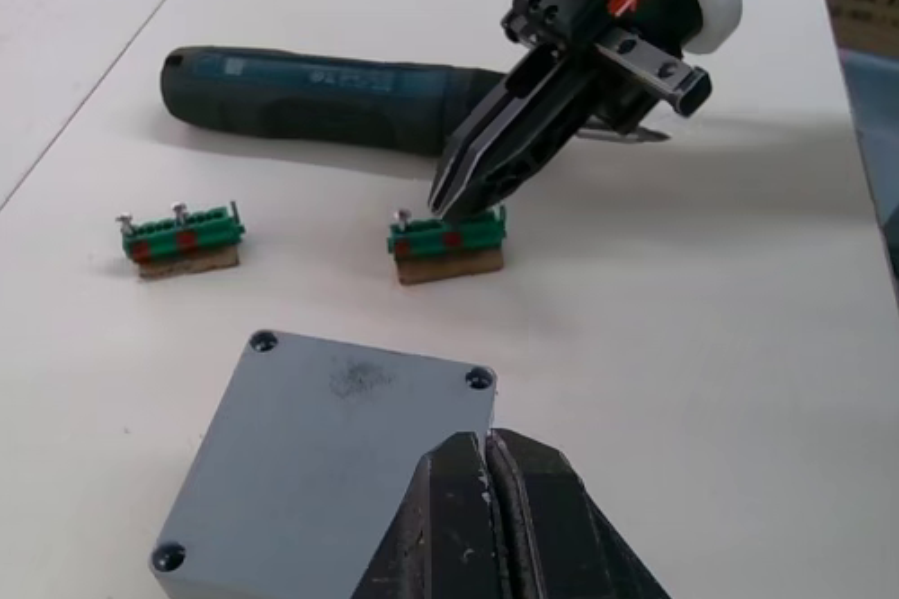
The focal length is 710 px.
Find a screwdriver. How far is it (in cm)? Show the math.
Pixel: (240, 90)
Opposite edges: (326, 141), (333, 57)
Size in the image = sqrt((333 - 326)**2 + (141 - 57)**2) = 84 px
Physical size ~ 3.6 cm
Distance from the camera = focal length * physical size / size in the image = 710 * 3.6 / 84 = 30.4 cm
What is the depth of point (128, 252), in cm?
28.4
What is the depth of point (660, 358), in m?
0.270
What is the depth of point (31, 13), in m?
0.437
